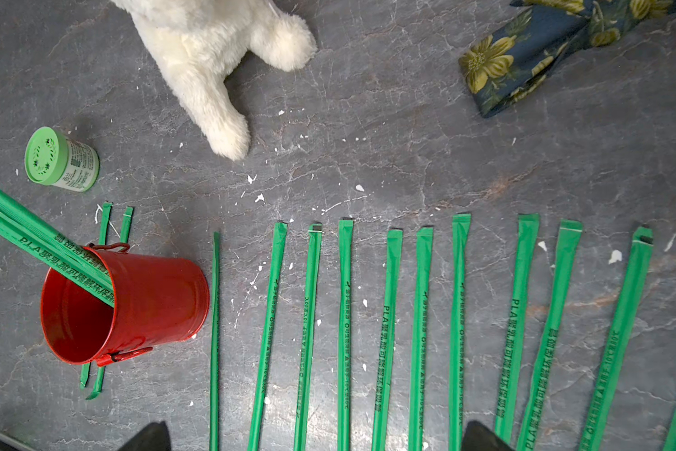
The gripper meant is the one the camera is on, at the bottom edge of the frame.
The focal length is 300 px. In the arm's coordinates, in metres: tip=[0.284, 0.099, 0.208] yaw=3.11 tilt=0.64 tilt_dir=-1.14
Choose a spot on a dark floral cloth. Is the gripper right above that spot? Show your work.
Dark floral cloth: at (566, 23)
Going straight down, the gripper lands at: (388, 345)
Offset right in the image ≈ 0.136 m
Offset up in the image ≈ 0.229 m
Image right, in the arm's axes = (cos(yaw), sin(yaw)) = (cos(3.11), sin(3.11)) = (-1.000, 0.032)
Image up, in the arm's axes = (-sin(yaw), cos(yaw)) = (-0.032, -1.000)
Move = offset right * image right + offset up * image up = 0.136 * (-1.000, 0.032) + 0.229 * (-0.032, -1.000) = (-0.143, -0.225) m
New position = tip + move = (0.284, 0.099) + (-0.143, -0.225) = (0.141, -0.126) m
Distance to move = sqrt((-0.143)^2 + (-0.225)^2) = 0.267 m
Lined up (within 0.02 m)? 0.267 >= 0.02, so no
